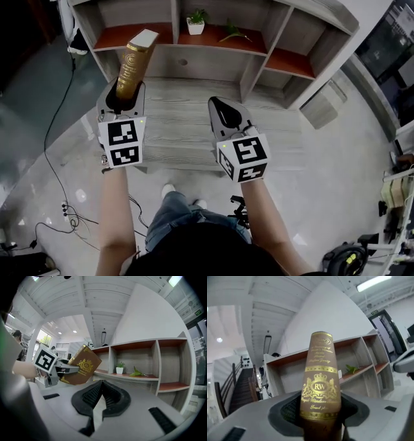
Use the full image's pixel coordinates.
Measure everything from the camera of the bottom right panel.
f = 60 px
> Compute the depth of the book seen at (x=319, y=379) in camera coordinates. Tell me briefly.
Approximately 78 mm.
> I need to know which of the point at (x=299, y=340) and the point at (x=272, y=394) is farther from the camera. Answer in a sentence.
The more distant is the point at (x=299, y=340).
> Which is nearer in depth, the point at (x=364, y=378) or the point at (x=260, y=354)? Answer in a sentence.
Pretty sure it's the point at (x=364, y=378).
